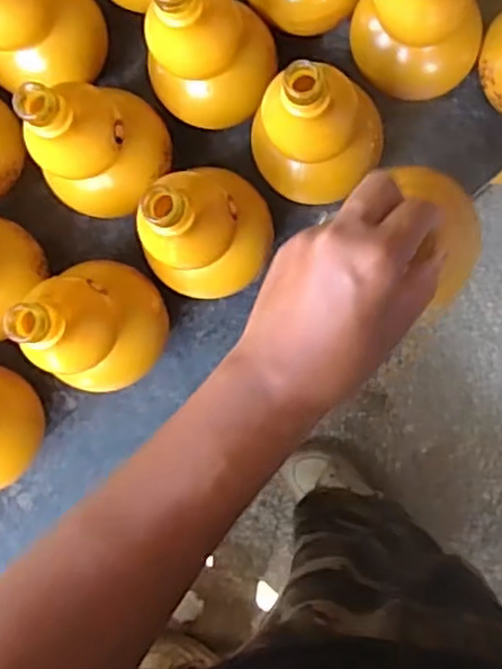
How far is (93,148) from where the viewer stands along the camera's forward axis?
511 millimetres

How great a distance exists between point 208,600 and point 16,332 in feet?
3.185

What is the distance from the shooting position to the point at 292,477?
124.4cm

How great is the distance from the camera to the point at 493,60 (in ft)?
1.734

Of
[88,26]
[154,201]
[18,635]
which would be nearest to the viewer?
[18,635]

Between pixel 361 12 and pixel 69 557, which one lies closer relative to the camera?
pixel 69 557

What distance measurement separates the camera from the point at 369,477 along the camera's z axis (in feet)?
4.174

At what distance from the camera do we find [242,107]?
577 millimetres

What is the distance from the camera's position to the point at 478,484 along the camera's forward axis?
4.066 feet

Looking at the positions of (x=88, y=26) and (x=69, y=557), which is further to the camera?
(x=88, y=26)

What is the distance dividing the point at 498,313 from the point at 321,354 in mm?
993

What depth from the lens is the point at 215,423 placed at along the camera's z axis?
32.5 centimetres

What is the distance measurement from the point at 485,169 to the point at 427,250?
0.262 metres

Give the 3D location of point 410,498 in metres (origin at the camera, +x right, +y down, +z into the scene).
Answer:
(0.282, 0.287, 1.255)

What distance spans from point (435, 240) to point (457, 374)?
0.915 metres

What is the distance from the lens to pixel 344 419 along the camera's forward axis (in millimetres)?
1276

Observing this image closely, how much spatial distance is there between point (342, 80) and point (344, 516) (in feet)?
1.424

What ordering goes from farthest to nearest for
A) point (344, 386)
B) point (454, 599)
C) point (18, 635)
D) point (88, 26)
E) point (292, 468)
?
point (292, 468) > point (88, 26) > point (454, 599) > point (344, 386) > point (18, 635)

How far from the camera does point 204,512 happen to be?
0.313m

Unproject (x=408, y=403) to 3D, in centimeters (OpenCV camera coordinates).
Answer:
(28.3, 12.2, 126.9)

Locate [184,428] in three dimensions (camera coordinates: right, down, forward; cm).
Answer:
(-2.9, 4.2, 32.7)

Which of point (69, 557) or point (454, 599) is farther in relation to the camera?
point (454, 599)

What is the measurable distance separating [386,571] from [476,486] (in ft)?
2.488
